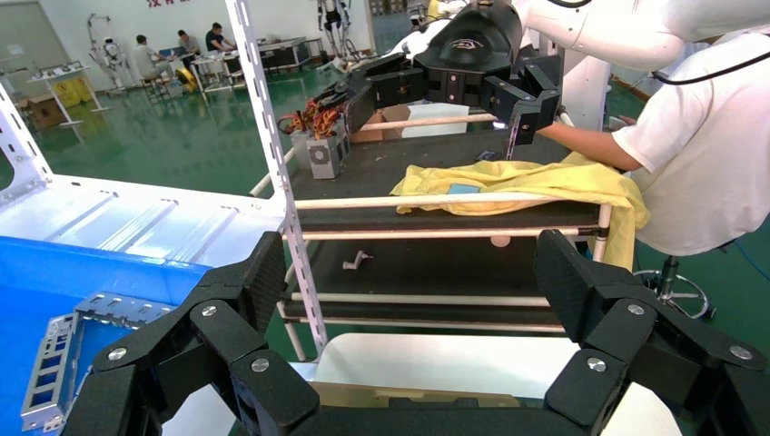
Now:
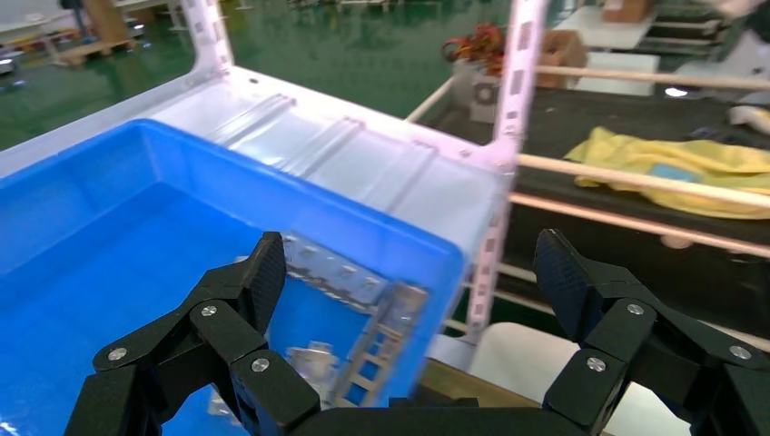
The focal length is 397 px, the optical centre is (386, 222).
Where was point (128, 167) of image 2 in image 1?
out of view
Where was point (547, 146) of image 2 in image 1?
[376, 188]
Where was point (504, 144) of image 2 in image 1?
[281, 195]
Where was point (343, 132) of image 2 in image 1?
[159, 210]
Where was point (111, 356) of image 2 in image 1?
on the gripper
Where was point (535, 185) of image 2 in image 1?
[364, 221]
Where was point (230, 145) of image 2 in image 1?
[52, 239]
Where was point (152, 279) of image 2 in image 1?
out of view
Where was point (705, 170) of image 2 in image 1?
[481, 182]
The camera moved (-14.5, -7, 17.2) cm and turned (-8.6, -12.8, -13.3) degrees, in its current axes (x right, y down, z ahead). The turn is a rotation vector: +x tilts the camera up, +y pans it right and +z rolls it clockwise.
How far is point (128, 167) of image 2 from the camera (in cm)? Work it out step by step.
In image 1: out of view, so can't triangulate
Depth ~ 39.3 cm
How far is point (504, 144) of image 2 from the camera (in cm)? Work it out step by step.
In image 1: (281, 195)
Lens distortion: small
Without the rotation = (281, 195) rotated by (8.6, 12.8, 13.3) degrees = (386, 123)
Shift in x = 386 - 504 = -118 px
Pixels from centre = 386 - 386 = 0 px
Depth = (focal length * move right - pixels from centre * move ahead) / shift = (397 * (-14.5) - 0 * 17.2) / (-118) = (-5756.5 - 0) / (-118) = -5756.5 / (-118) = 48.8 cm
